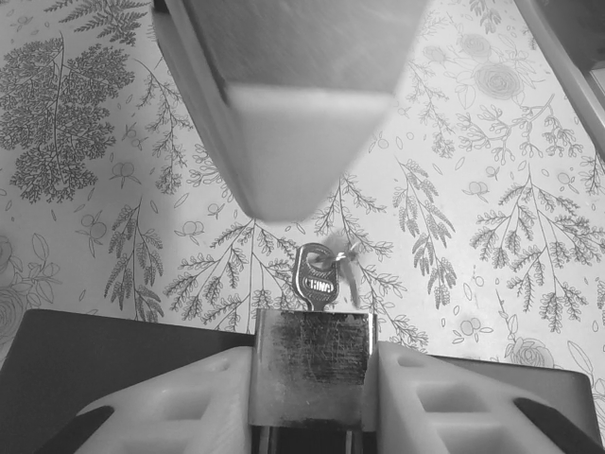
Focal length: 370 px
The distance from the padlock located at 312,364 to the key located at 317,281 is 2.2cm.
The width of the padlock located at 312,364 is 2.5cm.
